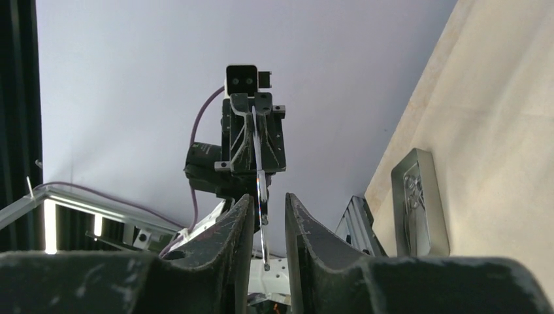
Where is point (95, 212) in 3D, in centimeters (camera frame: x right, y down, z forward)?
(-57.0, 16.7, 87.5)

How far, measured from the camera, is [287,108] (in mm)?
729

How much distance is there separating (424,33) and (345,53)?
0.18 meters

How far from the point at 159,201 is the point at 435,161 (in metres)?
0.76

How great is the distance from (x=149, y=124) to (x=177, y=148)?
0.315ft

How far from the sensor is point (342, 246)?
0.08 meters

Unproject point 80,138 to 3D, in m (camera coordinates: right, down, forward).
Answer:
(-0.566, -0.059, 0.806)

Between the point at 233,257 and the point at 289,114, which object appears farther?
the point at 289,114

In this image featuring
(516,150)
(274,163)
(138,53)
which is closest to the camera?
(274,163)

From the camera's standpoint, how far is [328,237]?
88 mm

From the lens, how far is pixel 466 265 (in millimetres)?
33

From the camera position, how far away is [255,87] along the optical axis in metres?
0.38

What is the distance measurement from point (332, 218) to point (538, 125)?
1.971 feet

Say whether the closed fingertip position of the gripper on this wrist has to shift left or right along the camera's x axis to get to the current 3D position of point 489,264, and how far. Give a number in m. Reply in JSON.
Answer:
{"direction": "right", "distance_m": 0.029}

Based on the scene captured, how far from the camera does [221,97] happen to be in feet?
2.38

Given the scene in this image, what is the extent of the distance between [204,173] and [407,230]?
14.30 inches

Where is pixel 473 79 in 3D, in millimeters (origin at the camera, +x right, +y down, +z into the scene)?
(310, -125, 442)

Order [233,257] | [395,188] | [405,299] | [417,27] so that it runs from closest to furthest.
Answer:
[405,299] < [233,257] < [395,188] < [417,27]

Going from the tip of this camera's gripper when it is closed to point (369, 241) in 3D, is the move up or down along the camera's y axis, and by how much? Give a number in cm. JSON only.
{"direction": "down", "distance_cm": 16.8}

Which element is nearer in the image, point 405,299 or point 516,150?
point 405,299

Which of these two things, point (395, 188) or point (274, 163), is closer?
point (274, 163)

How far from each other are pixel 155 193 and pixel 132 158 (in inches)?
4.92

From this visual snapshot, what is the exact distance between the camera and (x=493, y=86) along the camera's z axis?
0.40 metres

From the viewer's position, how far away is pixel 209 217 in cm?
53.4

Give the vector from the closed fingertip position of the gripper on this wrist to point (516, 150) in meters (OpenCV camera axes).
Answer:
(0.287, -0.030, 0.181)

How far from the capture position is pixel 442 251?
389 mm

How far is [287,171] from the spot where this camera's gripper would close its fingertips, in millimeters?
652
